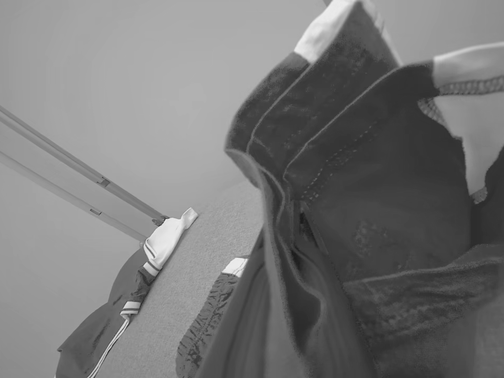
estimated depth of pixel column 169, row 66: 61.6 cm
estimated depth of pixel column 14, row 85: 77.6 cm
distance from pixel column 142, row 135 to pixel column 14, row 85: 38.5 cm
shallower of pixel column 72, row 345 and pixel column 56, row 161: Pixel column 72, row 345
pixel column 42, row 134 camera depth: 90.1 cm
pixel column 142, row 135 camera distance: 79.9 cm
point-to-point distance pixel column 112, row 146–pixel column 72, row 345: 59.2 cm
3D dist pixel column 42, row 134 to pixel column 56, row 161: 9.5 cm
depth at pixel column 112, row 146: 86.5 cm
